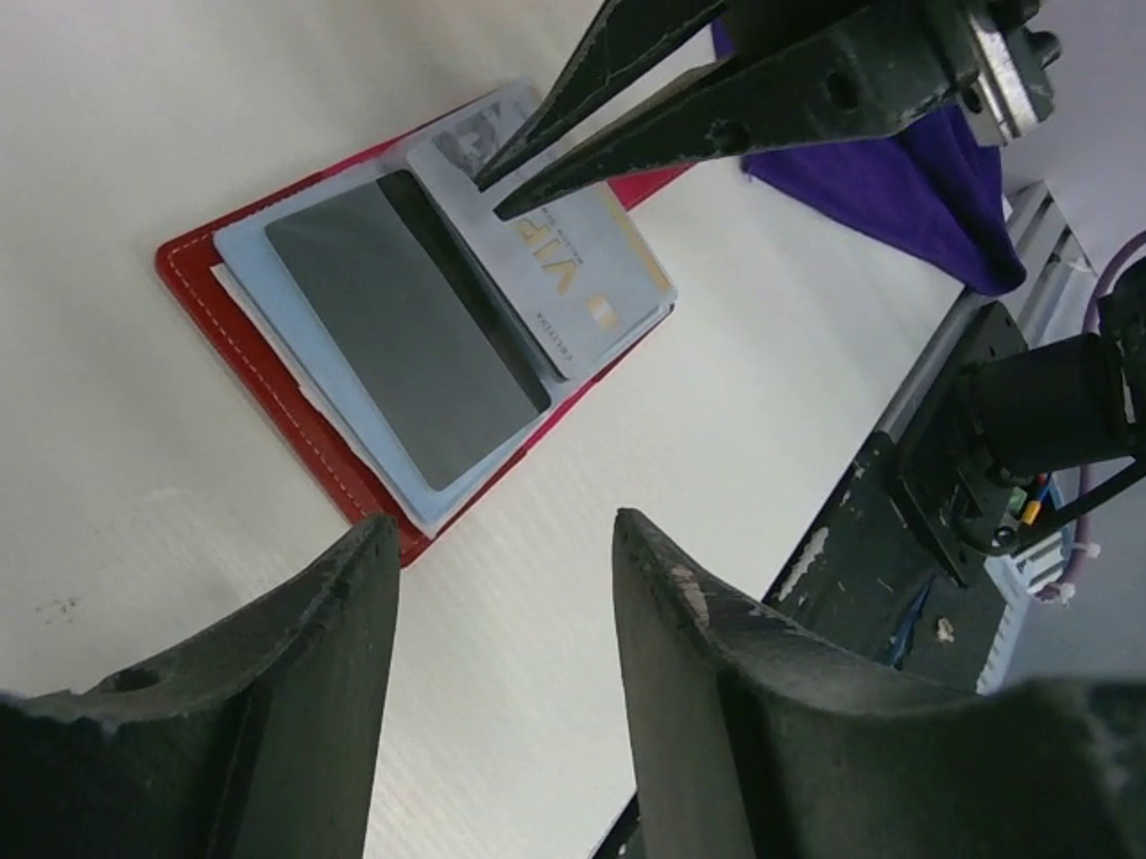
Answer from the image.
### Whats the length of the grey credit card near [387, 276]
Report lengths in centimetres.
Around 8.5 centimetres, longest side.

